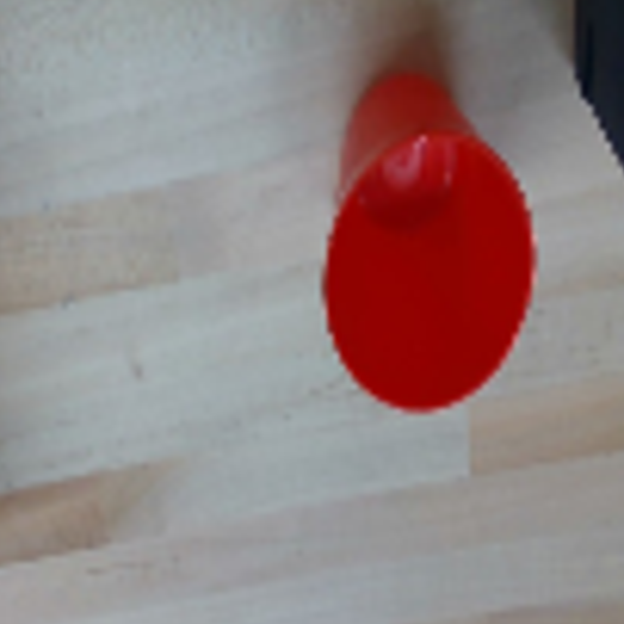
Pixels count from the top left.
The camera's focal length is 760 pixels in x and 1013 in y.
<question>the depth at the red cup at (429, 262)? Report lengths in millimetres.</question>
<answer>334mm.</answer>
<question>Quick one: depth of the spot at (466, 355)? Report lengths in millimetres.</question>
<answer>293mm.</answer>
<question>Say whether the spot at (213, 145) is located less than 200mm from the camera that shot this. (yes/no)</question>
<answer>No.</answer>
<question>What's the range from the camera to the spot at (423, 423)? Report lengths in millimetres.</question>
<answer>395mm.</answer>
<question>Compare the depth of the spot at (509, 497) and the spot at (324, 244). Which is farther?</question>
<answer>The spot at (509, 497).</answer>
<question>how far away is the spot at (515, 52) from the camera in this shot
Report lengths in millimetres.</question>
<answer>328mm.</answer>
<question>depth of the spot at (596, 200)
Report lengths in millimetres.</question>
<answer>355mm.</answer>
